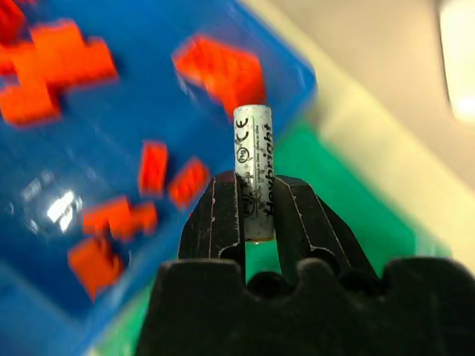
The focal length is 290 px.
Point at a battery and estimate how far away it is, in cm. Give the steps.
Position in the image: (254, 167)
Opposite edges: (252, 104), (256, 241)
Span in the image = √((256 − 252)² + (241 − 104)²) = 137 px
Actual span ≈ 4.9 cm
Depth = focal length × actual span / span in the image = 290 × 4.9 / 137 = 10.4 cm
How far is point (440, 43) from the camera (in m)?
0.263
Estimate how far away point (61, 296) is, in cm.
17.6
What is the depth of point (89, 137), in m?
0.199
